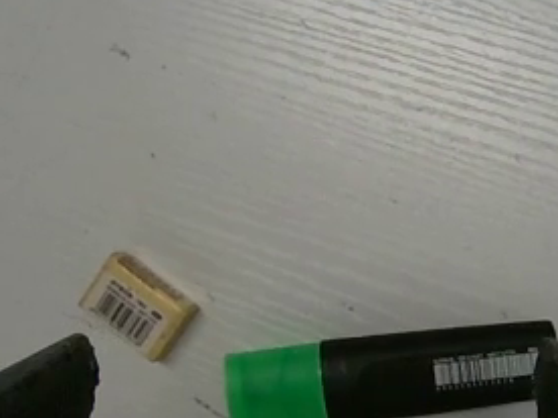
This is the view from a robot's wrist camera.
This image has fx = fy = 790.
- Euclidean distance the surface at (184, 309) to the surface at (296, 182): 55 millimetres
- the surface at (298, 91) depth (from camera): 263 millimetres
- the surface at (184, 309) depth from viewpoint: 260 millimetres
